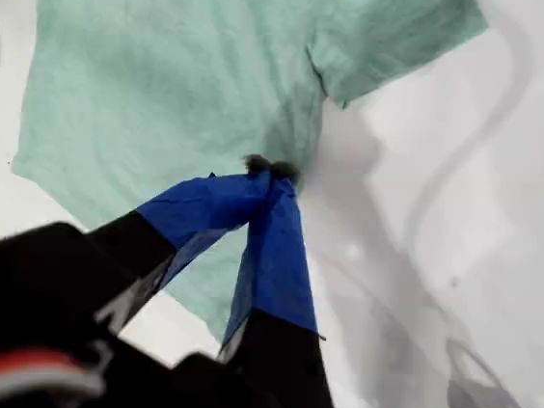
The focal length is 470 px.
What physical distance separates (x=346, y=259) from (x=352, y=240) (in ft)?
0.05

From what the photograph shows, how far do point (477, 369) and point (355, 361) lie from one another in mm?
76

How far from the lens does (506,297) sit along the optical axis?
27.7cm

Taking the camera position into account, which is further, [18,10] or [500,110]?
[18,10]

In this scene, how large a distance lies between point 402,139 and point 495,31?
2.82 inches

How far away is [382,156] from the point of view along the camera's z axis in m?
0.29

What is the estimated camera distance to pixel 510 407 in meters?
0.29

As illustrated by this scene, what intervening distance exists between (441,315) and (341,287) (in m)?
0.06

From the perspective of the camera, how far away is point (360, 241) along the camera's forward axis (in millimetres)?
308

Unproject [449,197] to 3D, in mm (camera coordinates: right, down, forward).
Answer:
(103, -4, 279)

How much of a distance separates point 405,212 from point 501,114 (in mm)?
75

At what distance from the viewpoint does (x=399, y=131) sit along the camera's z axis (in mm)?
284

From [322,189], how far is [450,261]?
0.292ft

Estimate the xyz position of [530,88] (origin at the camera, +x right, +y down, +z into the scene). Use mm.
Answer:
(134, -60, 252)

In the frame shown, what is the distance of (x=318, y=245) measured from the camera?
321 mm

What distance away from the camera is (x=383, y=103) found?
284mm

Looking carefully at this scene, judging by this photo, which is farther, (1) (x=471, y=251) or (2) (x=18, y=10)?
(2) (x=18, y=10)

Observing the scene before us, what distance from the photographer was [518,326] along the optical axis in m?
0.28

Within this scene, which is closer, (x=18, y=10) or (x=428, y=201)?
(x=428, y=201)

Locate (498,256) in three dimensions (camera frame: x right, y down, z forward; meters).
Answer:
(0.128, 0.030, 0.275)

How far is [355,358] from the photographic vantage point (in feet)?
1.07
